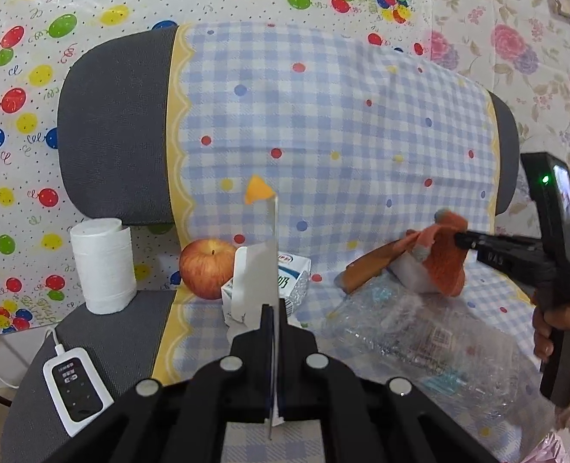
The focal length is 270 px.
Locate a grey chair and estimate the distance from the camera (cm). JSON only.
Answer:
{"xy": [109, 128], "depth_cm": 25.6}

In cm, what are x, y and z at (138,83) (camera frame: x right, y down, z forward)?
(-17.5, -18.5, 25.2)

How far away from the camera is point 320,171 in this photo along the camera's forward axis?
31.4 cm

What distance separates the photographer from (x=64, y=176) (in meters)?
0.257

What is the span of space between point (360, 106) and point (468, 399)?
1.152 ft

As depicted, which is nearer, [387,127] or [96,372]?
[96,372]

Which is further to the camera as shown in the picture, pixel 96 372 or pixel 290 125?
pixel 290 125

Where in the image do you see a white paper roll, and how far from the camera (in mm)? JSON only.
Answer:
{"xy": [102, 271], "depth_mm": 244}

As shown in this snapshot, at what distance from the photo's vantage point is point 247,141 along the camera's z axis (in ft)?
0.959

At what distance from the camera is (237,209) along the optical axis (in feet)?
1.061

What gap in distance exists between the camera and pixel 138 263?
1.544 ft

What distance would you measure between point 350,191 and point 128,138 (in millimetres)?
287

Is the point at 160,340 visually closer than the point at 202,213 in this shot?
Yes

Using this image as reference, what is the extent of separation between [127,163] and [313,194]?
235 mm

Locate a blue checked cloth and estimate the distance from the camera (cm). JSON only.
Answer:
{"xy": [315, 128], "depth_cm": 29.7}

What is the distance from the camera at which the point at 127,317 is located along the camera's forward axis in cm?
26.5

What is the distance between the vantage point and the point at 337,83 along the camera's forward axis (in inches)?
11.32

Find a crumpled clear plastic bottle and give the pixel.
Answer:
(423, 340)

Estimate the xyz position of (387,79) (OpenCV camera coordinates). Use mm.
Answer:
(147, -217, 312)

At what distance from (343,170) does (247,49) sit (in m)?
0.197

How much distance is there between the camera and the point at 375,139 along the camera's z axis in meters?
0.322
